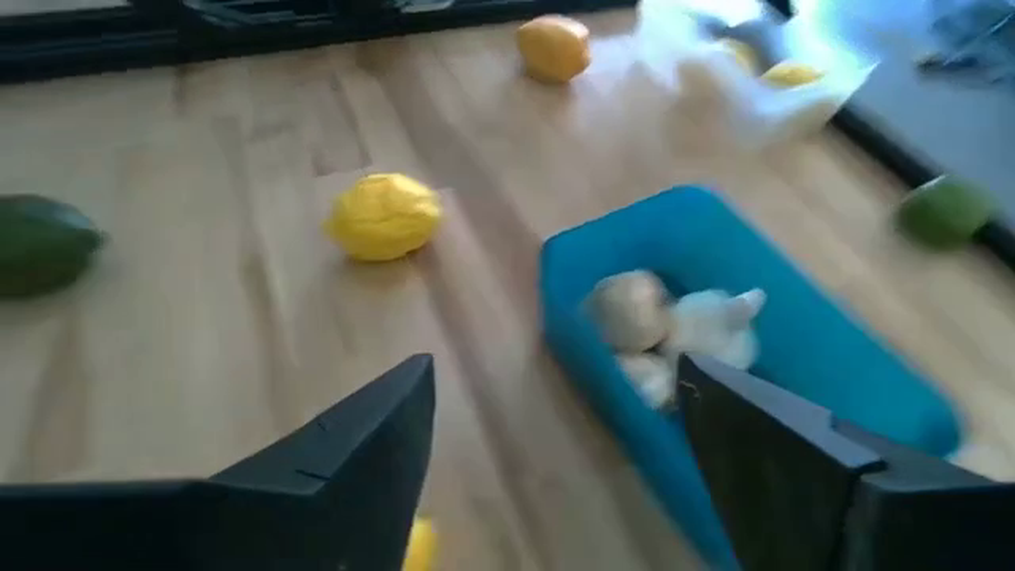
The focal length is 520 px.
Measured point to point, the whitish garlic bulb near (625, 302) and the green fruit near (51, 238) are 314 millimeters apart.
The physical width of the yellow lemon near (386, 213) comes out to 67 millimeters.
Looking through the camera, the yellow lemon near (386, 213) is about 306 millimeters away.
